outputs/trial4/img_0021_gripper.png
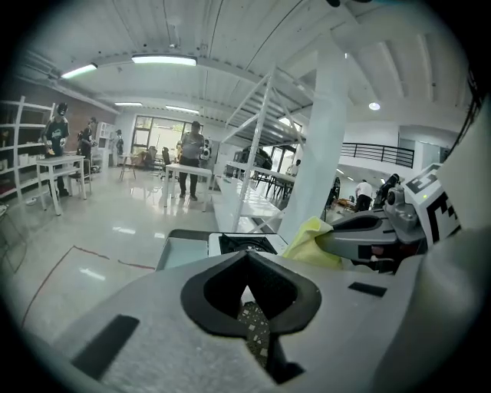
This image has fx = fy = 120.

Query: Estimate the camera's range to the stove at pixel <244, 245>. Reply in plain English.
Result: It's 42cm away.
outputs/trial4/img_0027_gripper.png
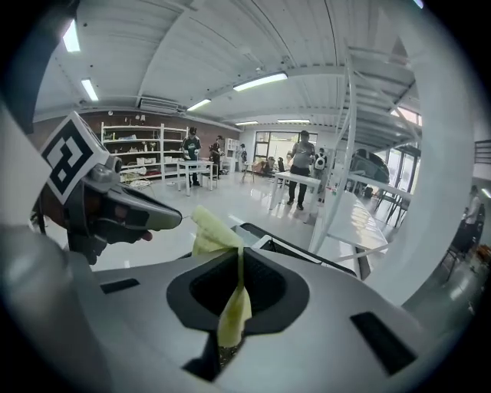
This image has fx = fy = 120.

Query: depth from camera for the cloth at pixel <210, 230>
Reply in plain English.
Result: Approximately 11cm.
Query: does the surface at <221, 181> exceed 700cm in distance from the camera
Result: no
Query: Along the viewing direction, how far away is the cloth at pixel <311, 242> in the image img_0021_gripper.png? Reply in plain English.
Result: Its depth is about 14cm.
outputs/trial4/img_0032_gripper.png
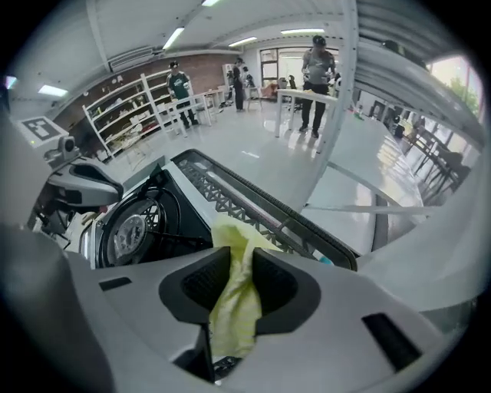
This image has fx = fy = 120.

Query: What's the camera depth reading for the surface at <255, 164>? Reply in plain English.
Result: Its depth is about 142cm.
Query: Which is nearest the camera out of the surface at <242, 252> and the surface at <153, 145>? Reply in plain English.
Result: Closer: the surface at <242, 252>
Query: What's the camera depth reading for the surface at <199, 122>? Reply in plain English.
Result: 285cm, roughly.
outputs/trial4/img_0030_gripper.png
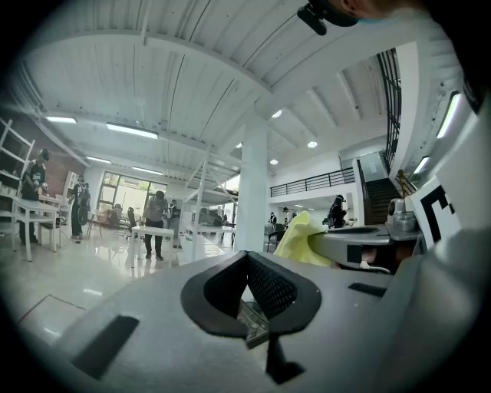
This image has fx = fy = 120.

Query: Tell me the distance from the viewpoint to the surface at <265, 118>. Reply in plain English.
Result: 161cm, roughly.
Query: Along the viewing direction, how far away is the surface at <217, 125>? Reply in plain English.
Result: Approximately 214cm.
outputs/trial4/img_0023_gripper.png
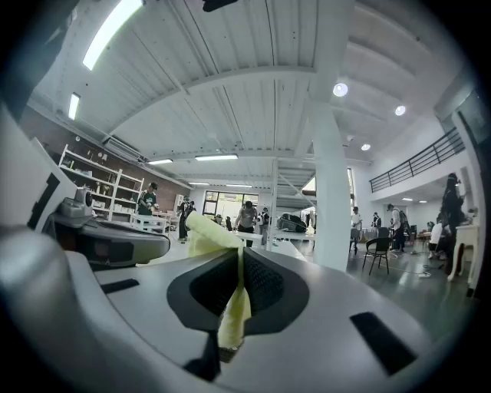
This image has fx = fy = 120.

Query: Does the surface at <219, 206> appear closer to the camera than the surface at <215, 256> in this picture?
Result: no
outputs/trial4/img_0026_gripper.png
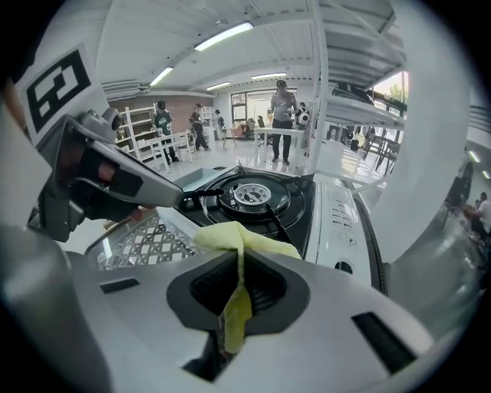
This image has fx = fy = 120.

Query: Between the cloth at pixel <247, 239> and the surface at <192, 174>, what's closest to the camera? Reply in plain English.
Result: The nearer one is the cloth at pixel <247, 239>.
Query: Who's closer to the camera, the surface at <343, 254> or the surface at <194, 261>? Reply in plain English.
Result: the surface at <194, 261>
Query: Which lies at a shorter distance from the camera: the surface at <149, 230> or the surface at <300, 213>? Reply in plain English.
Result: The surface at <300, 213>, it seems.
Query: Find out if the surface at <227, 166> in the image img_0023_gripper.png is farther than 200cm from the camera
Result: yes
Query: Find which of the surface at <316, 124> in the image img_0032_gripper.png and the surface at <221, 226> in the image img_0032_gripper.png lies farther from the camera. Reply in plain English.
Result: The surface at <316, 124> in the image img_0032_gripper.png is deeper.
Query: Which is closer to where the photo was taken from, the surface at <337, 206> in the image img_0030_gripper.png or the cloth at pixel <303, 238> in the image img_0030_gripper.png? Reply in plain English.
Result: The cloth at pixel <303, 238> in the image img_0030_gripper.png is nearer.
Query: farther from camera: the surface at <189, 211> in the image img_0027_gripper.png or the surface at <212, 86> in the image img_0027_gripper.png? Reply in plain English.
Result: The farther one is the surface at <212, 86> in the image img_0027_gripper.png.
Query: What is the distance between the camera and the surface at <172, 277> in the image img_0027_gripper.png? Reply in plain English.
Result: I'd estimate 5cm.
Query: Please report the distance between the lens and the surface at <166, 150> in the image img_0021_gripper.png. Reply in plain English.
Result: Around 306cm.
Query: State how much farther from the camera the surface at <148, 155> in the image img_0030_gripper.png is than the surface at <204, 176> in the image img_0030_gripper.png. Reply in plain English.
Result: 199cm behind.
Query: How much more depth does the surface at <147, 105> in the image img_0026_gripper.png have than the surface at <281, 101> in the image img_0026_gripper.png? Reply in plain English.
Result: I'd say 104cm.
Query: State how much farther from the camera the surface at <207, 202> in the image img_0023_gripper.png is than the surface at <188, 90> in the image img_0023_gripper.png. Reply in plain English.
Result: Roughly 379cm farther from the camera.
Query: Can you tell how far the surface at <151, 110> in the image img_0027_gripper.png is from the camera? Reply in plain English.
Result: Somewhere near 292cm.
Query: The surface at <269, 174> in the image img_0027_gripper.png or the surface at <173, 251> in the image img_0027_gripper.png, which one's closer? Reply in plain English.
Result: It looks like the surface at <173, 251> in the image img_0027_gripper.png is nearer.
